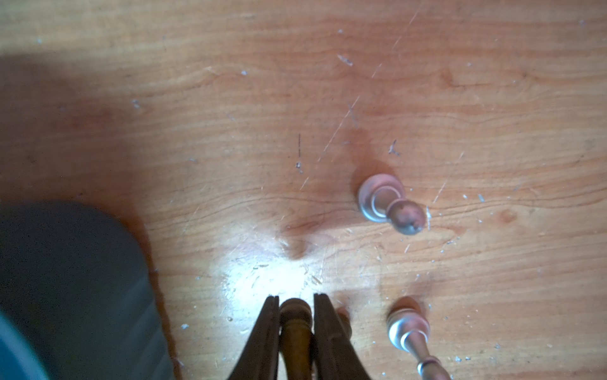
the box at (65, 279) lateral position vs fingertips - Left 0.087 meters.
